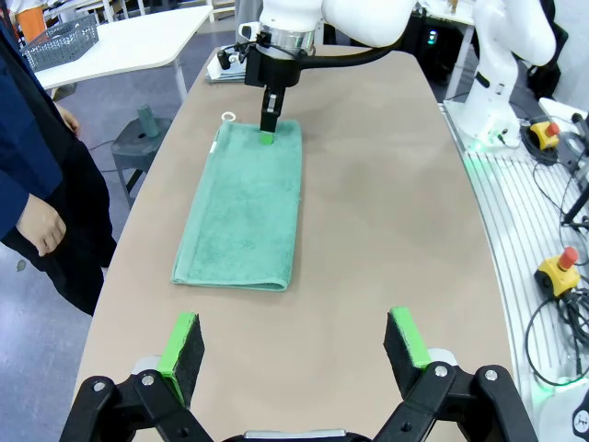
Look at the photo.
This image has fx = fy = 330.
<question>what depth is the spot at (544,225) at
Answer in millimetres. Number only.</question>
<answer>671</answer>
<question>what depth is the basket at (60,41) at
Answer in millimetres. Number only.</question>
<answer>919</answer>
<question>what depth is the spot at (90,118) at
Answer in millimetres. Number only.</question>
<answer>2222</answer>
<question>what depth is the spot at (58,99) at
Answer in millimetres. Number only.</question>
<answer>2485</answer>
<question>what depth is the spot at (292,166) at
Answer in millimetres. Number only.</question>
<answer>577</answer>
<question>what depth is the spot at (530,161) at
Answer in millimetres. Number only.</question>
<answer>805</answer>
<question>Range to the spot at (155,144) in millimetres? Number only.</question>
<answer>1337</answer>
